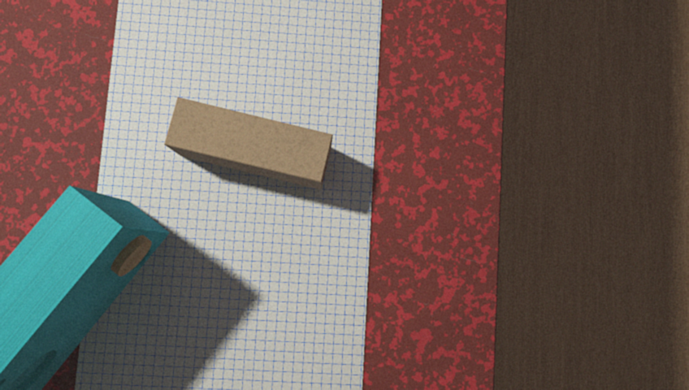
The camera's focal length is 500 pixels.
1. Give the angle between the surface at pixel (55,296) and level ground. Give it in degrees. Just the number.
0
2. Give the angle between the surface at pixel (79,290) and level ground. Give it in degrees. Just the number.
90
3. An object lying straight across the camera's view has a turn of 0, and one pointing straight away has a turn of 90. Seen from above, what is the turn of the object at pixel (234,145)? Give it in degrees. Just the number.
13
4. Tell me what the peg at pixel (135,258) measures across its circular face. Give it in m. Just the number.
0.04
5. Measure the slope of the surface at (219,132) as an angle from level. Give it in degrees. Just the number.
0
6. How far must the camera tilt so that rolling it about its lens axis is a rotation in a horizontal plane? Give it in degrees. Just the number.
7
